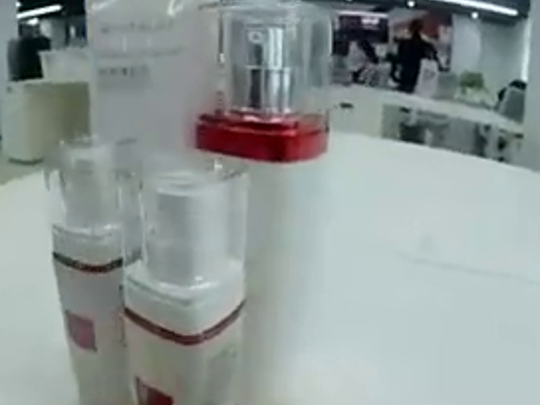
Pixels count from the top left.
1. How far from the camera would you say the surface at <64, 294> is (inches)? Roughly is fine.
From the lens, the surface at <64, 294> is about 5 in away.
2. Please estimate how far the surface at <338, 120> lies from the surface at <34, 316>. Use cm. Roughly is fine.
A straight line from the surface at <338, 120> to the surface at <34, 316> would be 210 cm long.
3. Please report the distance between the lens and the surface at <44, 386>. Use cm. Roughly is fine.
The depth of the surface at <44, 386> is 17 cm.
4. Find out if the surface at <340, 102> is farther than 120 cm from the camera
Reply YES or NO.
YES.
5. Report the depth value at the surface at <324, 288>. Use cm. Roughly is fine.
The surface at <324, 288> lies at roughly 29 cm from the camera.
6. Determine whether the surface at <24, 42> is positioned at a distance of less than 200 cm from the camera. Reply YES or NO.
NO.
